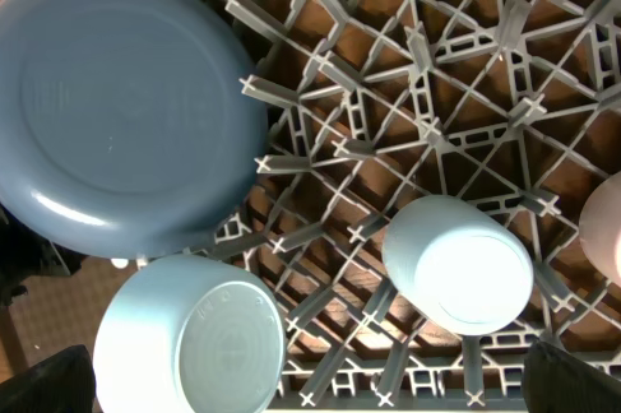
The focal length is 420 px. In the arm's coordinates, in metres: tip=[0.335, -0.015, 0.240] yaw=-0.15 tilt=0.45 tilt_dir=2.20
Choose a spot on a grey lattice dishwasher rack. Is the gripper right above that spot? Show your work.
Grey lattice dishwasher rack: at (383, 388)
Where the gripper would land: (397, 263)
Gap right in the image ≈ -0.011 m
Gap up in the image ≈ -0.090 m
Image right, in the arm's axes = (cos(yaw), sin(yaw)) = (cos(-0.15), sin(-0.15)) = (0.989, -0.149)
Image up, in the arm's axes = (-sin(yaw), cos(yaw)) = (0.149, 0.989)
Move = gap right * image right + gap up * image up = -0.011 * (0.989, -0.149) + (-0.090) * (0.149, 0.989) = (-0.024, -0.087) m
New position = tip + move = (0.335, -0.015) + (-0.024, -0.087) = (0.311, -0.102) m
Distance to move = sqrt((-0.024)^2 + (-0.087)^2) = 0.090 m
Lined up (within 0.02 m)? 0.090 >= 0.02, so no
